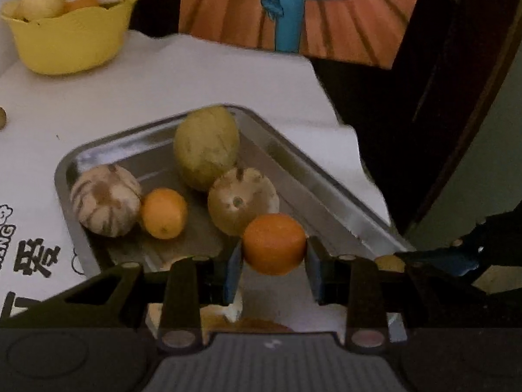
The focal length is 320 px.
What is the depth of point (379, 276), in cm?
9.5
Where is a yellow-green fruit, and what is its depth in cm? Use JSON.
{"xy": [206, 140], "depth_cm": 23.7}
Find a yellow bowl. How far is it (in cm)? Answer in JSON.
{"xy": [73, 42], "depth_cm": 31.5}
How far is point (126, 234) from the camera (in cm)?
21.0
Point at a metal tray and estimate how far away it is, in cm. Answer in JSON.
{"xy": [329, 213], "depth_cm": 26.1}
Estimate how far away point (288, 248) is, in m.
0.144
